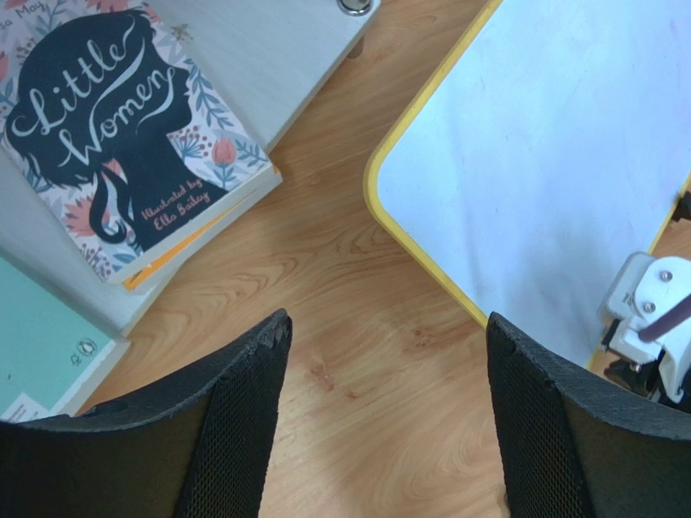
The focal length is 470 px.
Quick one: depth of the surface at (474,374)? 40.5 centimetres
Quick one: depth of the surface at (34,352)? 31.2 centimetres
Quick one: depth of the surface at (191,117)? 31.4 centimetres
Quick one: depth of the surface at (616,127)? 34.1 centimetres
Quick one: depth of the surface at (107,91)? 31.9 centimetres
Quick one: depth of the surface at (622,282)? 24.1 centimetres
